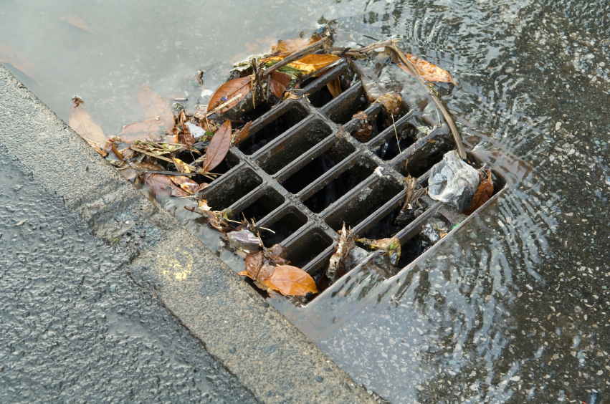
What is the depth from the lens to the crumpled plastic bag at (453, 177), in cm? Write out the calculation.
Edges: (455, 150), (431, 198)
Real span parallel to the image plane ≈ 25.0 cm
Span in pixels = √((455 - 431)² + (198 - 150)²) = 54 px
Focal length ≈ 460 px
Distance from the camera = focal length × real span / span in pixels = 460 × 25.0 / 54 = 213.0 cm
